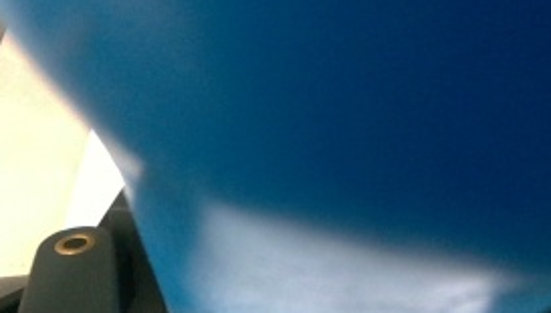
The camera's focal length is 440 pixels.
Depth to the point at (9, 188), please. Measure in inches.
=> I'd estimate 38.5 inches.
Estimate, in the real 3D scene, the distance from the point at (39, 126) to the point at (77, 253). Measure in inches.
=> I get 47.1 inches.
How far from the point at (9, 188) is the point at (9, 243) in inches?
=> I'd say 5.5 inches.
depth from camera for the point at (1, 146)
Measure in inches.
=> 41.2 inches from the camera.
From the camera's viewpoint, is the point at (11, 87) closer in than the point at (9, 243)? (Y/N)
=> N
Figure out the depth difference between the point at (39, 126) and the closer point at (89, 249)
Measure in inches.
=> The point at (39, 126) is farther by 40.8 inches.
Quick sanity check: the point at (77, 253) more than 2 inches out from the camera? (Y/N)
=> Y
